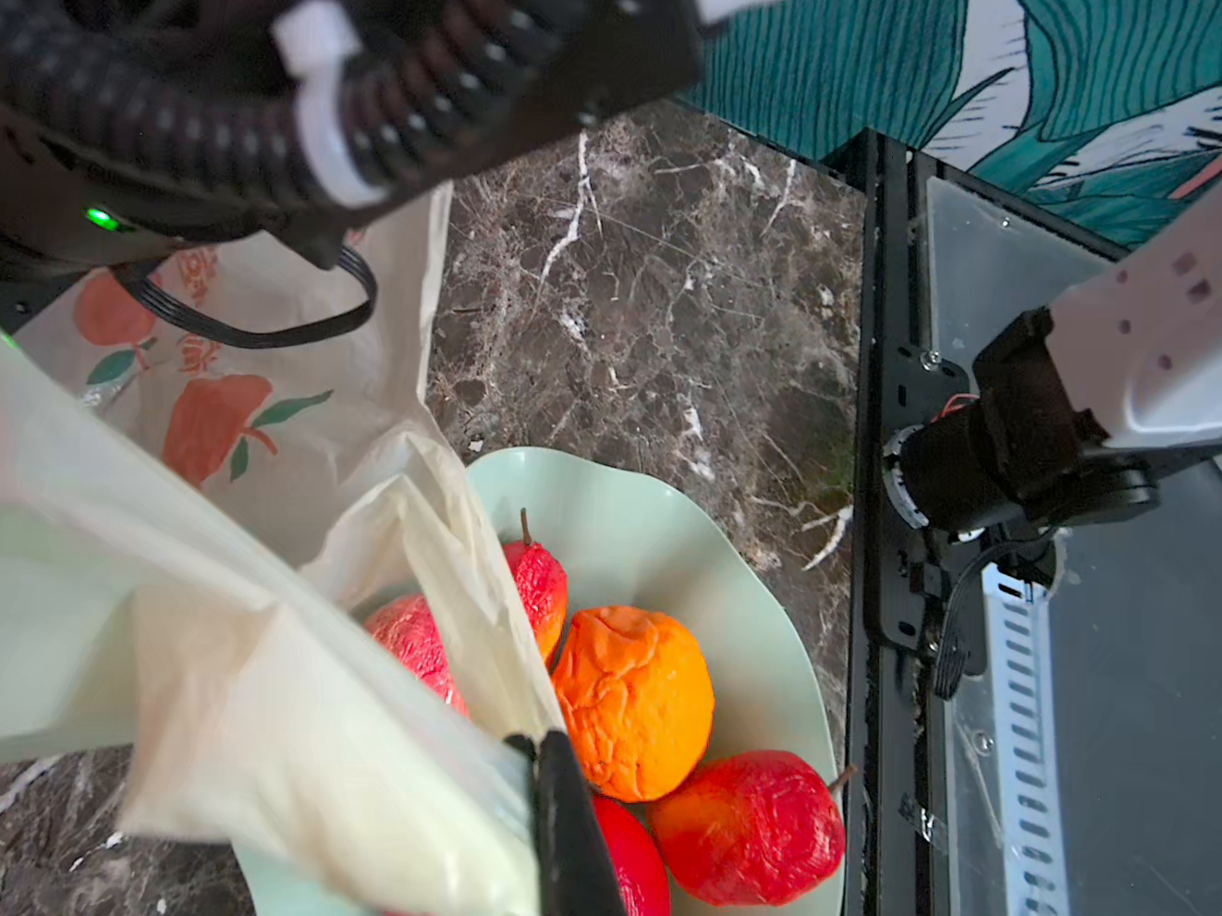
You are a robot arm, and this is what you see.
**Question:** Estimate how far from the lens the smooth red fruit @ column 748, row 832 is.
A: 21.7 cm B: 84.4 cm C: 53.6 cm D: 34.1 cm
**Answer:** A

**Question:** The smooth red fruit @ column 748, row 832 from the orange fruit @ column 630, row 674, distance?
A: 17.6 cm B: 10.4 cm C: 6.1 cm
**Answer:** C

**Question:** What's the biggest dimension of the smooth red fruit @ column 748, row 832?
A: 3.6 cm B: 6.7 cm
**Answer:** B

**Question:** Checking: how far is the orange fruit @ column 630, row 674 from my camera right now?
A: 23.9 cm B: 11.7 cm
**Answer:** A

